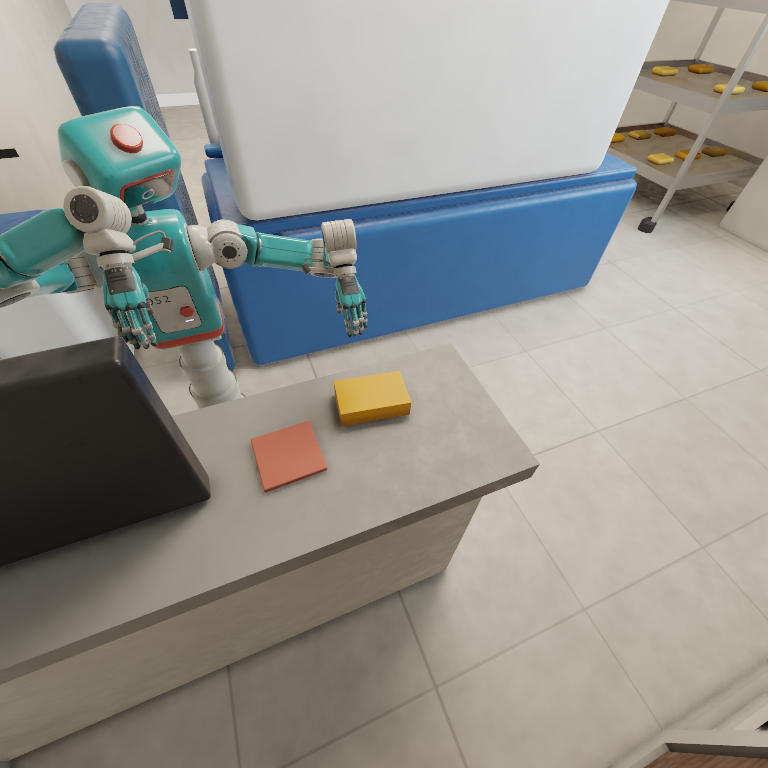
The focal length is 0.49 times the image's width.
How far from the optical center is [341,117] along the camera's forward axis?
1.427 metres

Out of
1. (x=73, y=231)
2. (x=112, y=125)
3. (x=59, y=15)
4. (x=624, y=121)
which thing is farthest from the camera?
(x=624, y=121)

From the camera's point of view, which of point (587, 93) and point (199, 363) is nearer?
point (199, 363)

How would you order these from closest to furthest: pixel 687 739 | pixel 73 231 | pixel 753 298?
pixel 73 231 → pixel 687 739 → pixel 753 298

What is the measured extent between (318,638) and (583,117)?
2410 mm

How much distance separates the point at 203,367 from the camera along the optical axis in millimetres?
1073

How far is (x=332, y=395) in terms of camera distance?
94.1cm

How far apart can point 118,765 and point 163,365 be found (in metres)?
1.615

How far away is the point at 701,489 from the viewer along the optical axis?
5.721 ft

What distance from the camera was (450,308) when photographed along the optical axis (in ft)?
7.700

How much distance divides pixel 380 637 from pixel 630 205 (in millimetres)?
4138

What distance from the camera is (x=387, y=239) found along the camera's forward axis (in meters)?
1.845

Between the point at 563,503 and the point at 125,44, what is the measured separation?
2.262m

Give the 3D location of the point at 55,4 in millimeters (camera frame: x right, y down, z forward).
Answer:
(-3107, -3589, 3715)

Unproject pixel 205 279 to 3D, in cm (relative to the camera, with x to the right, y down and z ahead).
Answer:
(-42.8, -25.1, 94.2)

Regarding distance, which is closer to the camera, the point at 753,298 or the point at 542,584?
the point at 542,584

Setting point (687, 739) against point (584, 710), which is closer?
point (687, 739)

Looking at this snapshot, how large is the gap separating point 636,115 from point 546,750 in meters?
6.281

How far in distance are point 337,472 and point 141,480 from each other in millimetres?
344

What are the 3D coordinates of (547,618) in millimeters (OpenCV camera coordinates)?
(578, 829, 1388)

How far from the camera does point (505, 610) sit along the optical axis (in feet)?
4.594

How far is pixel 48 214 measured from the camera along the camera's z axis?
0.520 meters

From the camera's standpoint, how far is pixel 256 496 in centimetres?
76.6
